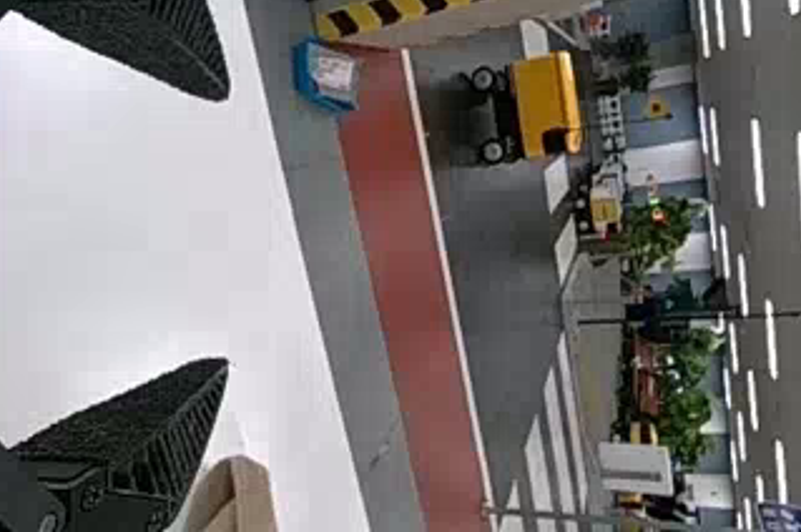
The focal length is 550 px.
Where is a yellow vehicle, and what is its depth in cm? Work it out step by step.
Pixel: (531, 89)
Edges: (519, 63), (534, 158)
Size in the image = √((534 - 519)² + (158 - 63)²) = 96 px
Real size ≈ 69.1 cm
Distance = focal length × real size / size in the image = 550 × 69.1 / 96 = 395.9 cm
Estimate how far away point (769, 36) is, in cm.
635.9
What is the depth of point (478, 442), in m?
3.434
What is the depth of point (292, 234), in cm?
59.5
